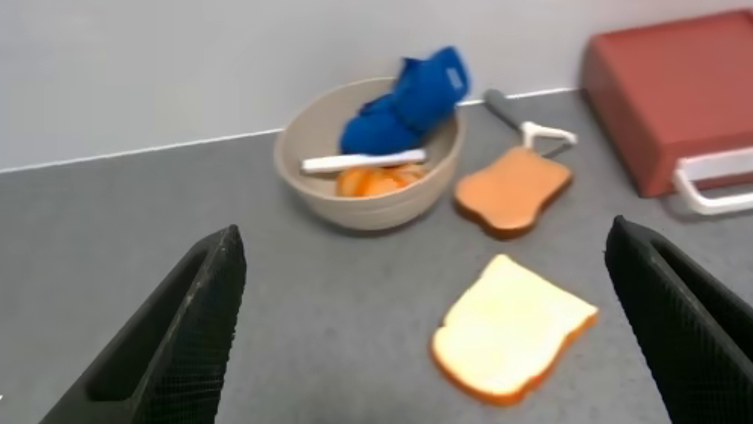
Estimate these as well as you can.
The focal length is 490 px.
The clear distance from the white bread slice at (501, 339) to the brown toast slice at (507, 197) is 3 centimeters.
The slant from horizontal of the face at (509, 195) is 2 degrees.
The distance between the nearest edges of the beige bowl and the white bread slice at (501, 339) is 8 centimeters.
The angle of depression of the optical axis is 46 degrees.
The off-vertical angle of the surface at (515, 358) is 89 degrees.
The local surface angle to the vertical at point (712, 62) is 90 degrees.
